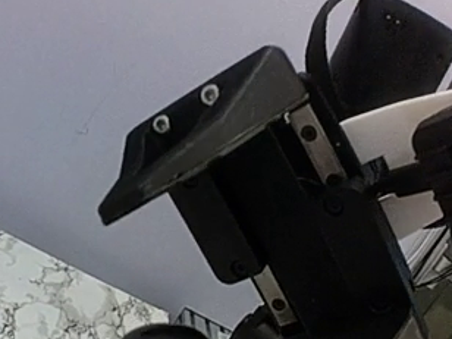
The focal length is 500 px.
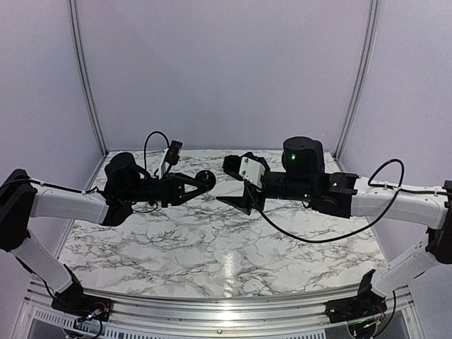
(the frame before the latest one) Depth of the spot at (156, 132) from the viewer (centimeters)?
About 16.9 cm.
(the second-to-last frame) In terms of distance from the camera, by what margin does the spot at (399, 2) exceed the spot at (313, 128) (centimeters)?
About 3.9 cm.
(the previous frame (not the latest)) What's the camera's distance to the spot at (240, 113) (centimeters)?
About 13.8 cm.
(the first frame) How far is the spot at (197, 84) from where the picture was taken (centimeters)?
About 70.3 cm.
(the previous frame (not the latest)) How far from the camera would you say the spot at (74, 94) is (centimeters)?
About 68.4 cm.
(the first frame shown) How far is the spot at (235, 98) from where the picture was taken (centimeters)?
About 13.9 cm.
